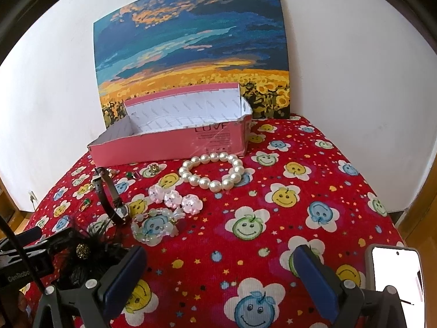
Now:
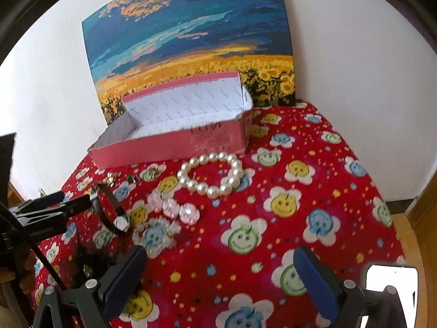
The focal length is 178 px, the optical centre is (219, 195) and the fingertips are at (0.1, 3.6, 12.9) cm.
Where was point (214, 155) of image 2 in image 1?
[215, 155]
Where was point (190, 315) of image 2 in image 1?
[195, 304]
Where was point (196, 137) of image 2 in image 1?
[198, 138]
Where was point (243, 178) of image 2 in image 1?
[244, 175]
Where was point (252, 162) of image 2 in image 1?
[251, 162]
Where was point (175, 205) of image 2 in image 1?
[178, 196]
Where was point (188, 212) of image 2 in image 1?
[191, 202]
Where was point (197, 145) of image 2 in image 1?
[198, 146]
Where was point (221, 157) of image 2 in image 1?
[222, 156]
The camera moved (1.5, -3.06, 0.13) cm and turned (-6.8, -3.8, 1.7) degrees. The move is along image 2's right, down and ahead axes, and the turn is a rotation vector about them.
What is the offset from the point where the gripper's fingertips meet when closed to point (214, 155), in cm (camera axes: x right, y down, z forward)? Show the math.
Match in image 1: (215, 155)
Lens distortion: small
With the camera's turn undone = (215, 155) rotated by (6.8, 3.8, -1.7) degrees = (225, 132)
Parallax in y = 132 - 155 = -23 px
Pixels from centre = 132 - 195 = -63 px
Depth = (focal length · move down - pixels from centre · move ahead) / parallax = (178 · (-3.06) - (-63) · 0.13) / (-23) = (-544.68 - (-8.19)) / (-23) = -536.49 / (-23) = 23.3 cm
Right of the camera ≈ -0.7 cm
Down from the camera ≈ -5.4 cm
From the fingertips = (right, down, depth) - fingertips = (-0.7, -5.4, 23.3) - (0.1, 3.6, 12.9) = (-0.8, -9.0, 10.4) cm
Is that point where the fingertips would close? no
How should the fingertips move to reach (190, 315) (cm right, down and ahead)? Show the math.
Match in image 1: (195, 304)
Lens distortion: too large to triangulate
Depth by eye ≈ 11.4 cm
Right of the camera ≈ -2.3 cm
Down from the camera ≈ 9.3 cm
From the fingertips = (right, down, depth) - fingertips = (-2.3, 9.3, 11.4) - (0.1, 3.6, 12.9) = (-2.4, 5.7, -1.5) cm
Is that point where the fingertips would close? no
